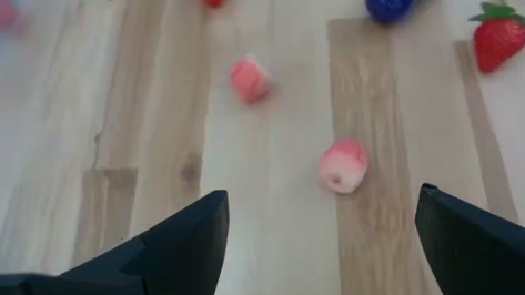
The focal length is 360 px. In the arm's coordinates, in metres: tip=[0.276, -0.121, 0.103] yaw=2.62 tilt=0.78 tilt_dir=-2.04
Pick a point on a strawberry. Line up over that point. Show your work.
Strawberry: at (501, 37)
Where the gripper would land: (314, 253)
Offset right in the picture ~ 0.124 m
Offset up in the picture ~ 0.128 m
Picture right, in the arm's axes = (cos(yaw), sin(yaw)) = (cos(2.62), sin(2.62)) = (-0.867, 0.498)
Picture up, in the arm's axes = (-sin(yaw), cos(yaw)) = (-0.498, -0.867)
Move = offset right * picture right + offset up * picture up = 0.124 * (-0.867, 0.498) + 0.128 * (-0.498, -0.867) = (-0.171, -0.049) m
Goal = tip + move = (0.276, -0.121) + (-0.171, -0.049) = (0.105, -0.170) m
Length of the move = sqrt((-0.171)**2 + (-0.049)**2) = 0.178 m
Lined up already (within 0.02 m)? 0.178 >= 0.02, so no
